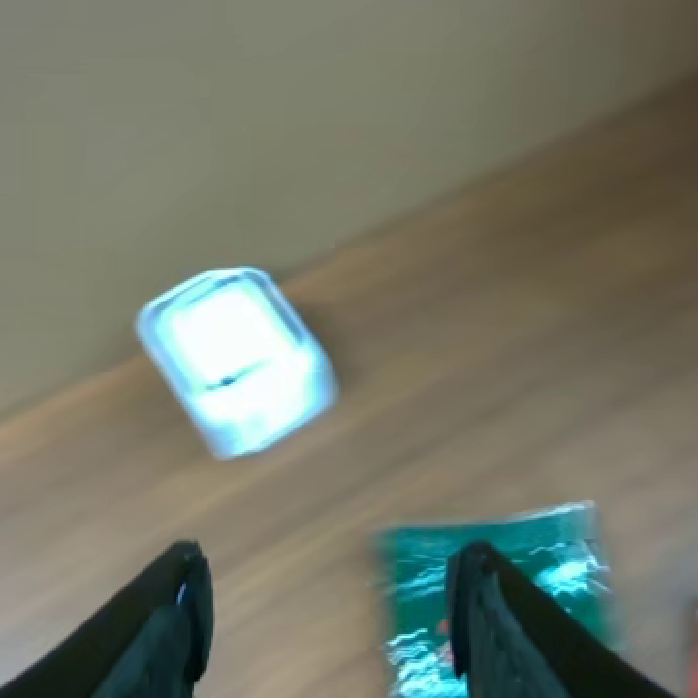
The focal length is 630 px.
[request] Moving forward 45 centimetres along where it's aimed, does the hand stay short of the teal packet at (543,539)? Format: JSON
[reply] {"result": false}
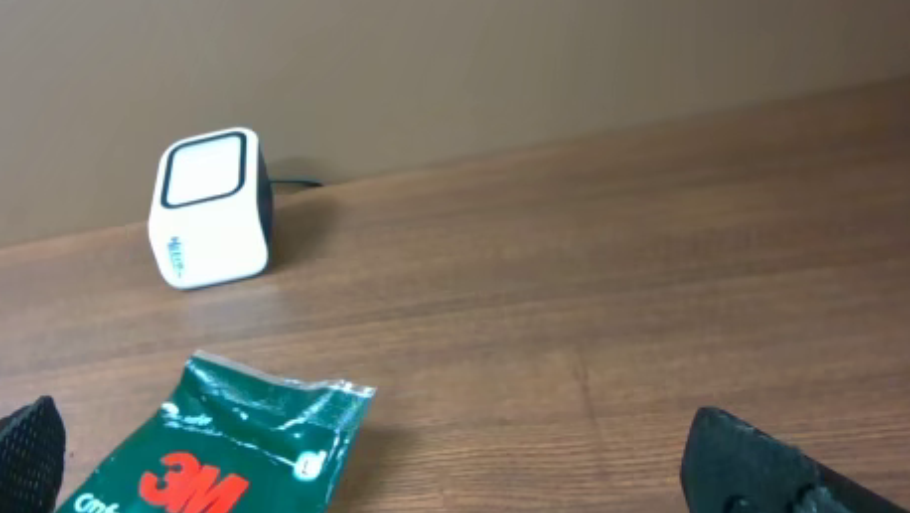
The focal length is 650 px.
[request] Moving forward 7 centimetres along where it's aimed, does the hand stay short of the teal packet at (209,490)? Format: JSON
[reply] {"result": true}
